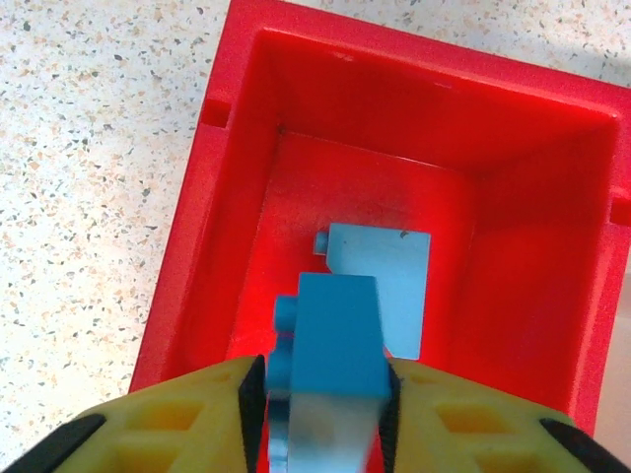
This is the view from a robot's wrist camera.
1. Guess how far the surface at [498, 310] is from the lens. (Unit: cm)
14.2 cm
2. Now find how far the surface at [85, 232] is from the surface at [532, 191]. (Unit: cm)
18.6 cm
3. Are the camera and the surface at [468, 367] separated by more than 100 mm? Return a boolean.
true
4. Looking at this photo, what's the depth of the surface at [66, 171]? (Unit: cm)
17.5 cm
